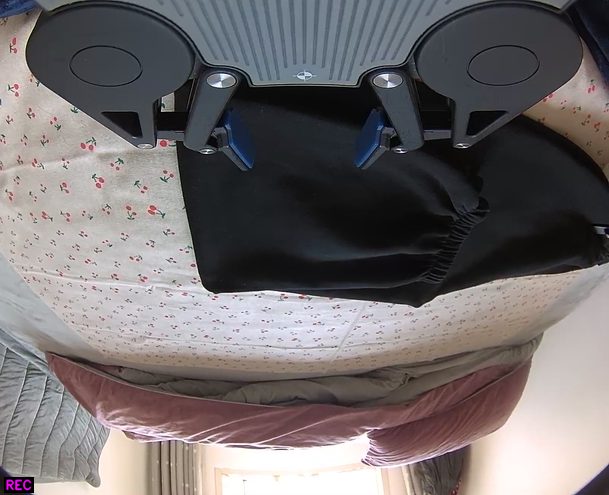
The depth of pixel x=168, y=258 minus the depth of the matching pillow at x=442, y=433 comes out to -0.351 m.
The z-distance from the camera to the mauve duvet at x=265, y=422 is 0.613 m.
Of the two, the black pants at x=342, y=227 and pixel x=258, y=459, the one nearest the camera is the black pants at x=342, y=227.
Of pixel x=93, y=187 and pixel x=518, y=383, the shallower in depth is pixel x=93, y=187.
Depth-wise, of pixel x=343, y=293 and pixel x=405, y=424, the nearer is pixel x=343, y=293.
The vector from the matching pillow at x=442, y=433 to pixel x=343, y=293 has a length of 0.741 m.
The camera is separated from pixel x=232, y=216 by 0.235 m.
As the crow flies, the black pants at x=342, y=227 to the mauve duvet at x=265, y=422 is 0.633 m.
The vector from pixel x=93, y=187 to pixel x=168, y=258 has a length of 0.114 m.
